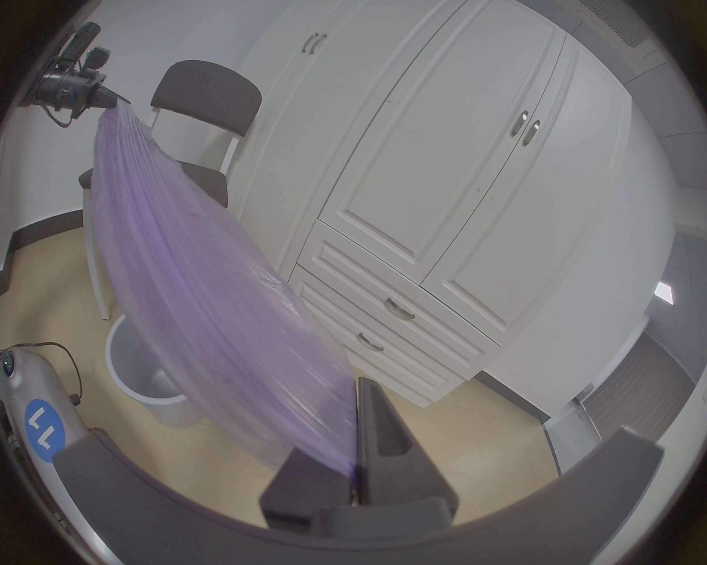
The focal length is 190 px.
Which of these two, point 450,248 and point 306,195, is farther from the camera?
point 306,195

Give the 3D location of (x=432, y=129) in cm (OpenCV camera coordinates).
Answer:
(22.6, -43.5, 42.9)

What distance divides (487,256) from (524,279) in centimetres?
15.6

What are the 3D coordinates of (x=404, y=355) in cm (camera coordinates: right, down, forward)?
(19.1, 27.1, 68.0)

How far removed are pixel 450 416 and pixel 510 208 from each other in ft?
3.181

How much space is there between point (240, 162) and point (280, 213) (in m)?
0.301

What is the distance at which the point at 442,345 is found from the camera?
622 mm

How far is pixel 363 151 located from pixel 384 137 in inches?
2.97

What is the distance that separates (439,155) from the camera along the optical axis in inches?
17.74

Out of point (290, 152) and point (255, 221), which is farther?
point (255, 221)

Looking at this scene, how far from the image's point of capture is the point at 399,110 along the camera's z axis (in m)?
0.431

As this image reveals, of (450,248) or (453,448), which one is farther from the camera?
(453,448)

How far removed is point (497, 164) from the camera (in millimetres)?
410

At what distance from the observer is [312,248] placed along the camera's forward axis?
64.2 centimetres

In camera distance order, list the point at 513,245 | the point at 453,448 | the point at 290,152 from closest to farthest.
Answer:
1. the point at 513,245
2. the point at 290,152
3. the point at 453,448

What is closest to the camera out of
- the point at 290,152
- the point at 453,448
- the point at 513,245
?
the point at 513,245

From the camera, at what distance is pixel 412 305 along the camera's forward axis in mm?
607

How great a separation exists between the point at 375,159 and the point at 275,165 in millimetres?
351

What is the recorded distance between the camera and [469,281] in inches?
21.22

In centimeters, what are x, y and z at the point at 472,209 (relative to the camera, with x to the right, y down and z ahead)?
(34.2, -20.9, 47.4)

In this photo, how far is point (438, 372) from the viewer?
2.184 ft

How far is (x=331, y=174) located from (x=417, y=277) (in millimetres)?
423

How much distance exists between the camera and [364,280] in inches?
24.63
